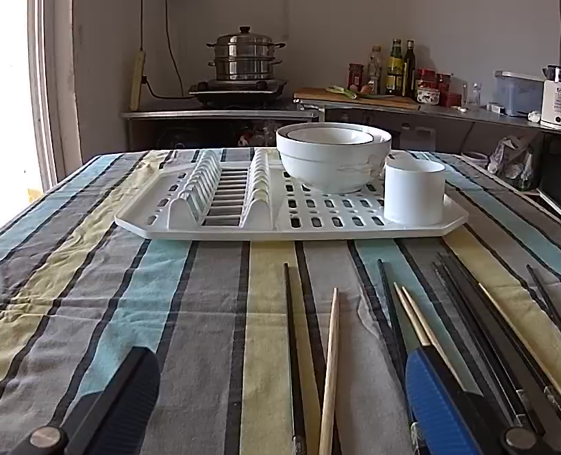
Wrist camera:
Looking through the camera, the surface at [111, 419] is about 8 cm away.
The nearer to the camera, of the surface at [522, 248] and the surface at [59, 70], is the surface at [522, 248].
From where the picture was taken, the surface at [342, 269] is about 37 cm away.
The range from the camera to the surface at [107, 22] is 129 cm.
